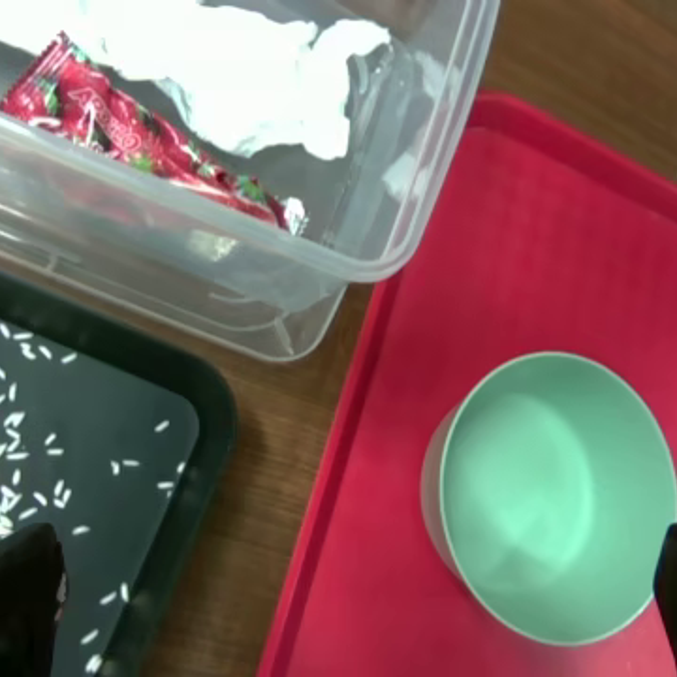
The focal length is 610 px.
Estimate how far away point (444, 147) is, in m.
0.20
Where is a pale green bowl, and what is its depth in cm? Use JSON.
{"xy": [550, 486], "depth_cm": 30.5}
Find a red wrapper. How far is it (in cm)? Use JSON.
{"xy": [61, 96], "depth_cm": 24.9}
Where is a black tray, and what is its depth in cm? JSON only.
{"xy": [132, 384], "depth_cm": 25.3}
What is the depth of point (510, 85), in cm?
36.1
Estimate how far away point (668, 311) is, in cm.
36.2
